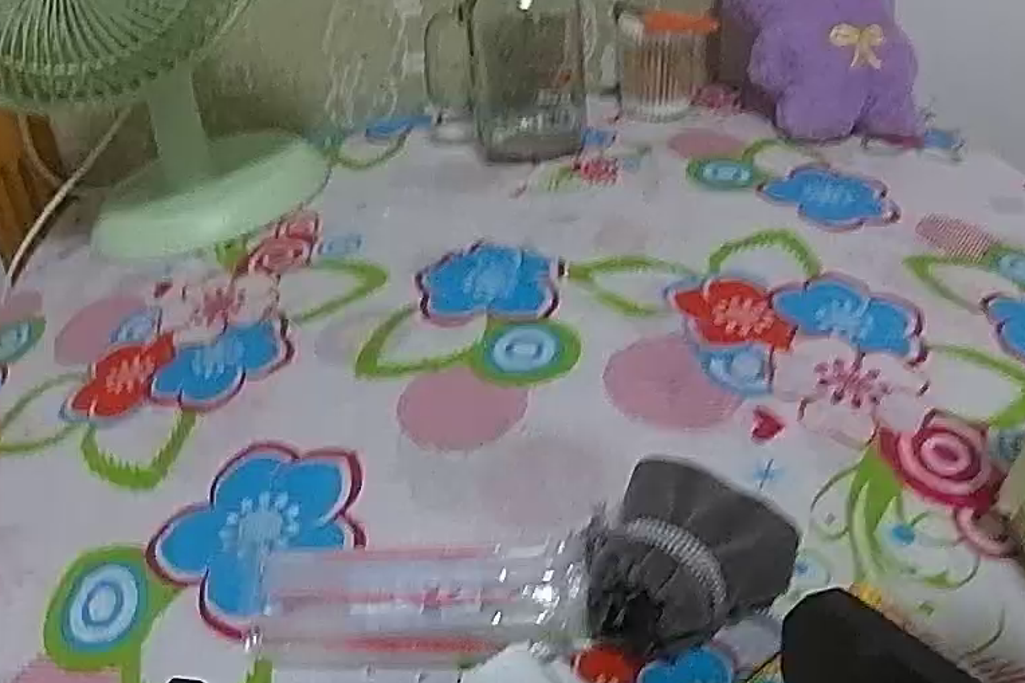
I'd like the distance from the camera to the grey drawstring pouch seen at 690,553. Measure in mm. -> 219 mm
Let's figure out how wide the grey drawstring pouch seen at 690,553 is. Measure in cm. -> 5.3 cm
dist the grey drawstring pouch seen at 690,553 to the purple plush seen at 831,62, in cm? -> 44.1 cm
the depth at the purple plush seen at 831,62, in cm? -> 50.8 cm
